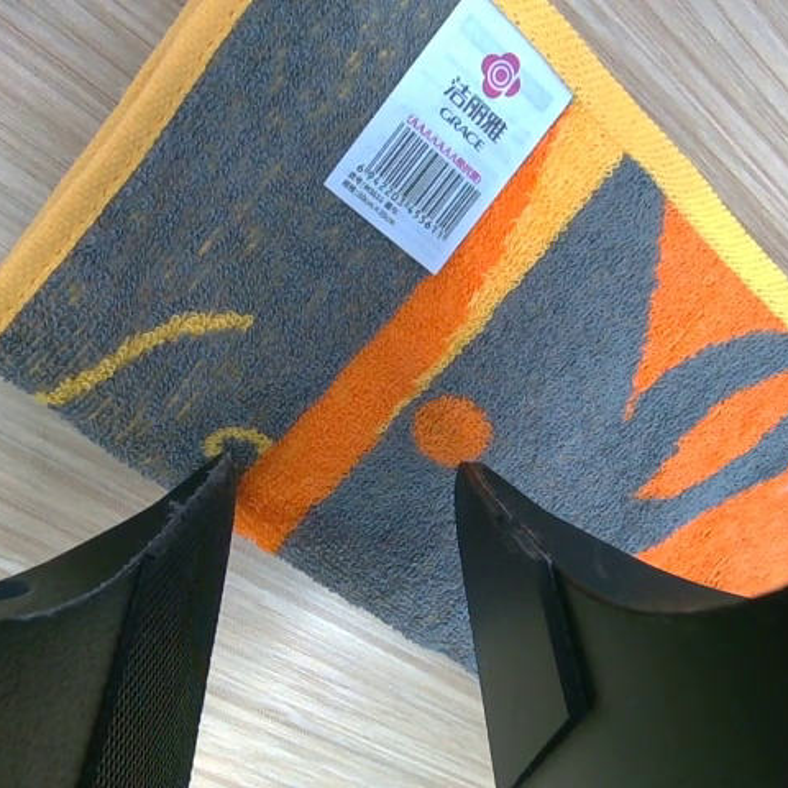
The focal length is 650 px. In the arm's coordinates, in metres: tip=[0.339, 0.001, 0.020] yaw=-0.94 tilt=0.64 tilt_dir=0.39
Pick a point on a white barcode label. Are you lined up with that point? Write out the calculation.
White barcode label: at (478, 99)
Where the gripper would land, going straight down: (345, 465)
Gap right in the image ≈ 0.029 m
Gap up in the image ≈ 0.082 m
Image right, in the arm's axes = (cos(yaw), sin(yaw)) = (cos(-0.94), sin(-0.94)) = (0.590, -0.808)
Image up, in the arm's axes = (-sin(yaw), cos(yaw)) = (0.808, 0.590)
Move = gap right · image right + gap up · image up = 0.029 · (0.590, -0.808) + 0.082 · (0.808, 0.590) = (0.083, 0.025) m
Target = tip + move = (0.339, 0.001) + (0.083, 0.025) = (0.422, 0.026) m
Distance to move = √(0.083² + 0.025²) = 0.087 m
Lined up (within 0.02 m)? 0.087 ≥ 0.02, so no
